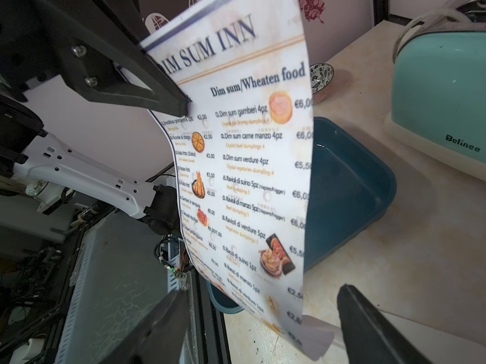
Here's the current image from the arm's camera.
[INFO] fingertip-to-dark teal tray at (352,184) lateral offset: right 173 mm
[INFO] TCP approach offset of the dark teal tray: 304 mm
